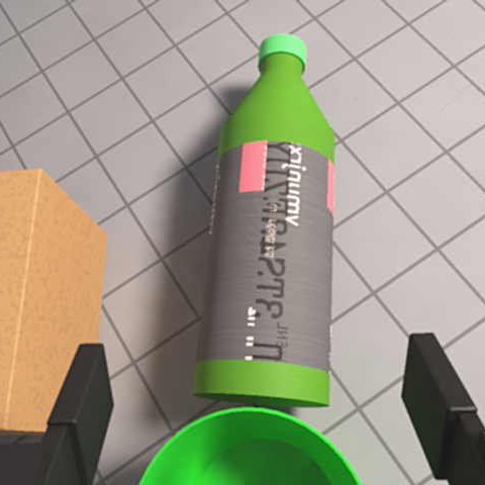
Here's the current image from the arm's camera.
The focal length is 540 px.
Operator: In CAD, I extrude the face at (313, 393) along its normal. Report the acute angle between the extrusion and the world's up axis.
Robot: 52 deg
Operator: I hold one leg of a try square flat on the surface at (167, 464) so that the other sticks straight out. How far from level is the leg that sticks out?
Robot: 8 deg
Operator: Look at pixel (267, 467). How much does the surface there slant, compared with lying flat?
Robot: 0 deg
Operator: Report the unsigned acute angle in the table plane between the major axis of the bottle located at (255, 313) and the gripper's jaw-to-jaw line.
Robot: 84 deg
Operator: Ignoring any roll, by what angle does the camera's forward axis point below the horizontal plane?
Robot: 68 deg
